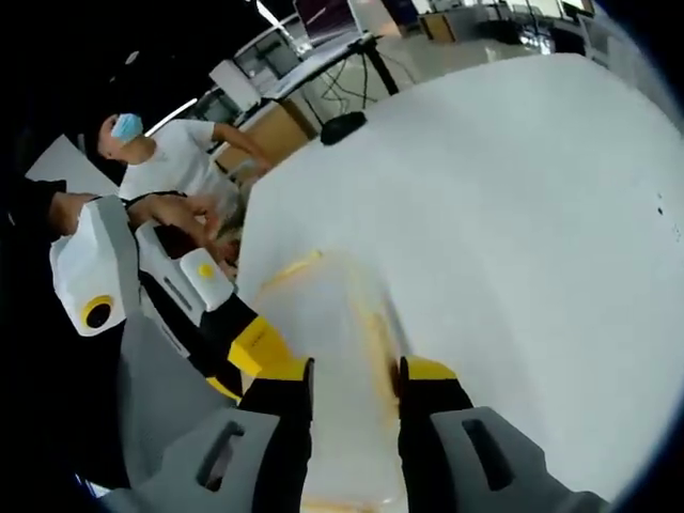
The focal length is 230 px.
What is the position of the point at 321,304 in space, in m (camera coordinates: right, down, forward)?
(-0.031, 0.046, 0.231)

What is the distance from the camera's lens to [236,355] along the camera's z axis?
94 millimetres

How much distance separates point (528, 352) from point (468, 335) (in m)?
0.052

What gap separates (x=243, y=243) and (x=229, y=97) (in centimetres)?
446.4

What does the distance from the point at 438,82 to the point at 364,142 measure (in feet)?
0.808

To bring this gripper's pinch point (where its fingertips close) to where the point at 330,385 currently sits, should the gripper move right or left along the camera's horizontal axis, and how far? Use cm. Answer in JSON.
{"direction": "left", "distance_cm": 3.0}

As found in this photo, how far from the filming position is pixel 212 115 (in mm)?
3016

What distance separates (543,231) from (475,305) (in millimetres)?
95

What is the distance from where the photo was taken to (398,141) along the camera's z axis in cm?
29.9

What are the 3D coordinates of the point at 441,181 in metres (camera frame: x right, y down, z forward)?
(0.100, -0.087, 0.226)

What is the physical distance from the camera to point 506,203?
176mm

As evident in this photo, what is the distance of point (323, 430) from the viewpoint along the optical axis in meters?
0.163

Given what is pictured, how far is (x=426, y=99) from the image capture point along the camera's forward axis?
326mm

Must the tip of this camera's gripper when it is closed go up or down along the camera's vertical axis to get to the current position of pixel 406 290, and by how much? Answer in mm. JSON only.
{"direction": "up", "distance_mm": 29}

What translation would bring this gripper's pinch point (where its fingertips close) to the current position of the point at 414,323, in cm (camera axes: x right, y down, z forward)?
(4.0, -0.4, 4.7)

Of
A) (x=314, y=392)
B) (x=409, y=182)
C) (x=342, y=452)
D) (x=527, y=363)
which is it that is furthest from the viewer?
(x=409, y=182)

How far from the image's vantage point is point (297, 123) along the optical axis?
5.130ft

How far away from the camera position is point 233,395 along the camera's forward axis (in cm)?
13.6

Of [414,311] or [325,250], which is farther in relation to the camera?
[325,250]

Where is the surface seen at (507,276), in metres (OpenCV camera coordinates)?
(0.125, 0.013, 0.150)

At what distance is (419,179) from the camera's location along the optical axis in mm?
243

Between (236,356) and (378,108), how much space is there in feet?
1.565

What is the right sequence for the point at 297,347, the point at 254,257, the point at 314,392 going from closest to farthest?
1. the point at 314,392
2. the point at 297,347
3. the point at 254,257

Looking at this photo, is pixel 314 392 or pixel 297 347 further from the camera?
pixel 297 347

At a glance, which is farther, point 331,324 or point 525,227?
point 331,324

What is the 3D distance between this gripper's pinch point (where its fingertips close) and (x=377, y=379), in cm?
5.8

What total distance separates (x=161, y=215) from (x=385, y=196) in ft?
0.746
